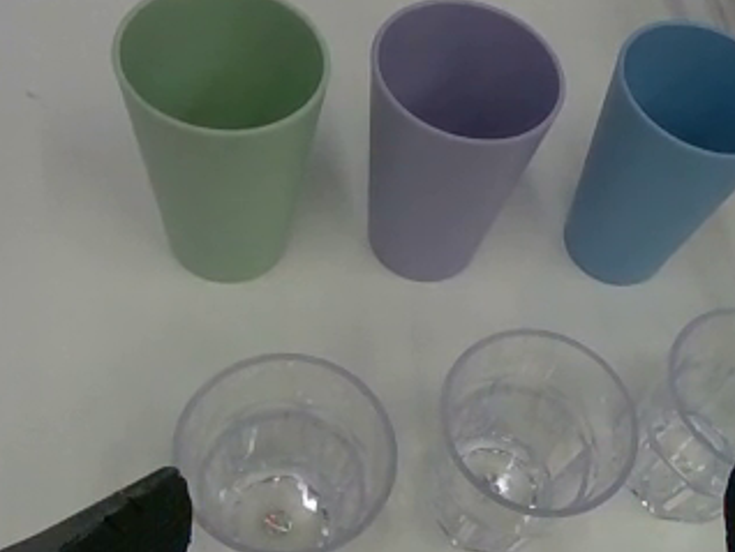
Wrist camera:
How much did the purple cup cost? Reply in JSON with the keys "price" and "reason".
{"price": null, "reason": "The price can't be told from the photo."}
Give an estimate of the distance between the spot at pixel (271, 153) and the spot at pixel (220, 278). (Unit: inches) Roughly is fine.
4
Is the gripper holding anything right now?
No, the gripper does not appear to be holding anything.
Tell me how far it is between the spot at pixel (426, 77) and the blue tumbler at (678, 148). (Unit: inches) Roughly is fine.
5
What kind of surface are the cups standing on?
They are standing on a plain, whitish surface.
Check which of the spot at pixel (426, 77) and the spot at pixel (500, 516) is farther from the camera.
spot at pixel (426, 77)
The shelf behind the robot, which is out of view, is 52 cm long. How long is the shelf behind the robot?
The shelf behind the robot is 52 cm long.
